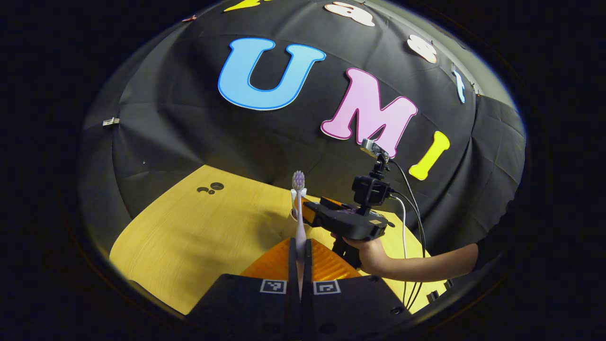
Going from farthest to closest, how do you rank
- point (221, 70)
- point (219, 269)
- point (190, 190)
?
point (190, 190) → point (221, 70) → point (219, 269)

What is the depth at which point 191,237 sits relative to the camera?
0.27m

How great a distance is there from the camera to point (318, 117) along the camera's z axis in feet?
1.51

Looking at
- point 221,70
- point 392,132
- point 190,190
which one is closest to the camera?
point 221,70

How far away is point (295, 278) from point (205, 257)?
307 mm

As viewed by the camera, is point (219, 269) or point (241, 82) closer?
point (219, 269)

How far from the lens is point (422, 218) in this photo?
68.6 cm

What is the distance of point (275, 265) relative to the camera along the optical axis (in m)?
0.09

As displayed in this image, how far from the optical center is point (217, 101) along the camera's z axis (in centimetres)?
38.9

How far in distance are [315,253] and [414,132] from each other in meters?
0.67

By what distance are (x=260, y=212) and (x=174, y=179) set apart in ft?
1.37

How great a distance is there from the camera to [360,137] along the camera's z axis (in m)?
0.50

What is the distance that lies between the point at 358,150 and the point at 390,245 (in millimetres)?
456

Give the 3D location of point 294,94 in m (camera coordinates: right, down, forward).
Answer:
(-0.026, -0.277, 0.408)

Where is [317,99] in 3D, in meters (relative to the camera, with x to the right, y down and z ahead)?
(0.047, -0.267, 0.423)

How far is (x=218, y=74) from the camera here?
0.32m

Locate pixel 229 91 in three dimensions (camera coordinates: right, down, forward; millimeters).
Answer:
(-228, -294, 366)

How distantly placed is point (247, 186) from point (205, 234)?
305 mm

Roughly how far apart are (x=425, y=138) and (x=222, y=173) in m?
0.94

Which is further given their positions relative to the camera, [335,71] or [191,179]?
[191,179]

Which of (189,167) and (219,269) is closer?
(219,269)

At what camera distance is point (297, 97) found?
0.42 meters

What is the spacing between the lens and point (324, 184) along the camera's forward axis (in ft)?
2.05
